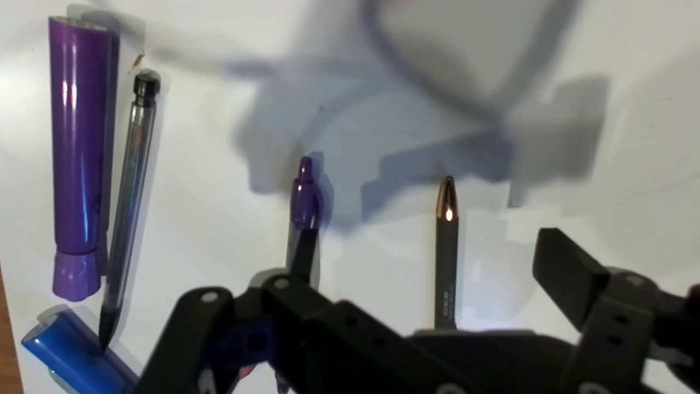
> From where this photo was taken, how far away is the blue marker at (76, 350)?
Roughly 203 millimetres.
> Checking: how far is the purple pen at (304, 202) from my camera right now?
The depth is 186 millimetres.
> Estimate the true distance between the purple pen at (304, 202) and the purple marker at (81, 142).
My estimate is 92 millimetres.
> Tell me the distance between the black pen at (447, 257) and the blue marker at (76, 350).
194 millimetres or so.
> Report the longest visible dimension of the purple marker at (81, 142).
My estimate is 120 millimetres.
